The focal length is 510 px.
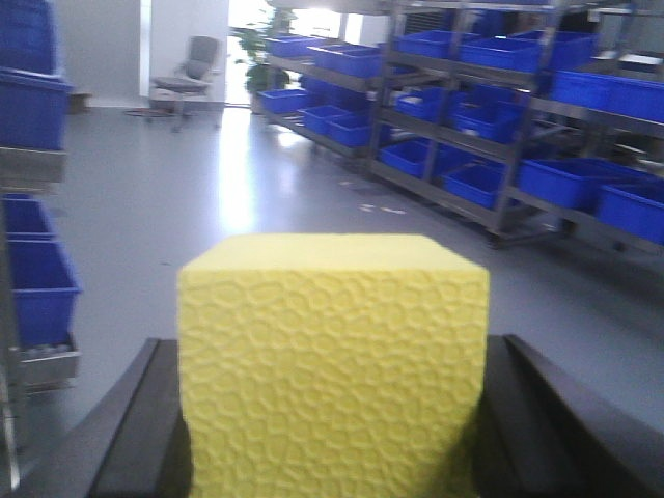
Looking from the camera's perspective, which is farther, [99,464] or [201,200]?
[201,200]

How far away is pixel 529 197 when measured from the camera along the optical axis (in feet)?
8.085

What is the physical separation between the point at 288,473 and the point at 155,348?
0.038m

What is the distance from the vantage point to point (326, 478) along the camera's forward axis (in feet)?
0.279

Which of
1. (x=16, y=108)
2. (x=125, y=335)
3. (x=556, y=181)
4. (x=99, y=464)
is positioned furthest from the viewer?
(x=556, y=181)

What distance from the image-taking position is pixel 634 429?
0.074m

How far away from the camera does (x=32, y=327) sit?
4.957 feet

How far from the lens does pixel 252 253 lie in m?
0.088

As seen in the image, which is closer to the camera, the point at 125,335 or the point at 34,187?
the point at 34,187

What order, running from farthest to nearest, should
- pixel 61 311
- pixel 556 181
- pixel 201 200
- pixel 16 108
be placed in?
pixel 201 200
pixel 556 181
pixel 61 311
pixel 16 108

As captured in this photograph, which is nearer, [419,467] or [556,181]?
[419,467]

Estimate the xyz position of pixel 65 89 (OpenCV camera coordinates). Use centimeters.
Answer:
(-48.3, -25.9, 94.2)

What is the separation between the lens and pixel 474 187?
302.3 centimetres

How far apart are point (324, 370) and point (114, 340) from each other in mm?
2015

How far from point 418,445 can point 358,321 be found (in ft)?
0.079

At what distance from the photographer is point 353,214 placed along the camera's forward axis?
10.541 ft

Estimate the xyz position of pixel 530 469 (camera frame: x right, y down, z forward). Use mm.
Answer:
(29, 34, 75)

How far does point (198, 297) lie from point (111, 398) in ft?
0.083

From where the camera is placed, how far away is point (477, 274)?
84 mm

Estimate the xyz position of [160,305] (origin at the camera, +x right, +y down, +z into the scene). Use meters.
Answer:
(-0.719, 0.310, 2.166)

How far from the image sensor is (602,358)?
2087mm

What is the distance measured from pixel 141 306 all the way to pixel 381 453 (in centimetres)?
219.8
